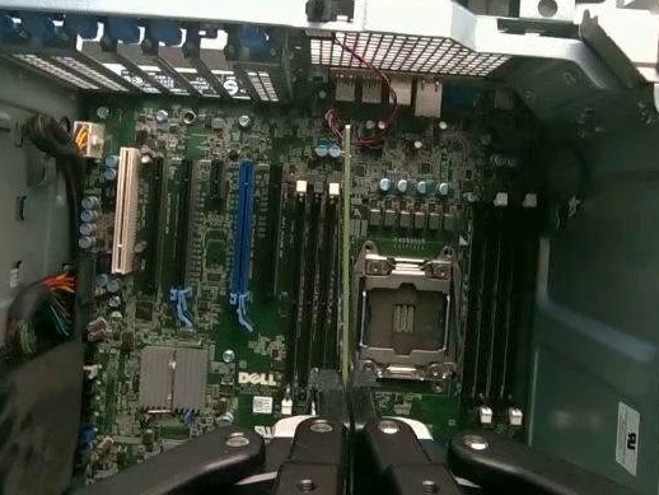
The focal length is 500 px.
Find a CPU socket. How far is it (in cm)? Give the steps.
Position in the image: (406, 294)
Edge pixels: (402, 378), (408, 257)
Apparent size = √((408 − 402)² + (378 − 257)²) = 121 px
Actual size ≈ 8.4 cm
Distance from the camera = focal length × actual size / apparent size = 500 × 8.4 / 121 = 34.7 cm
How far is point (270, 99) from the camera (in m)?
0.339
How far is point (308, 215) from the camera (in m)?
0.348
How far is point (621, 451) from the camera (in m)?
0.245
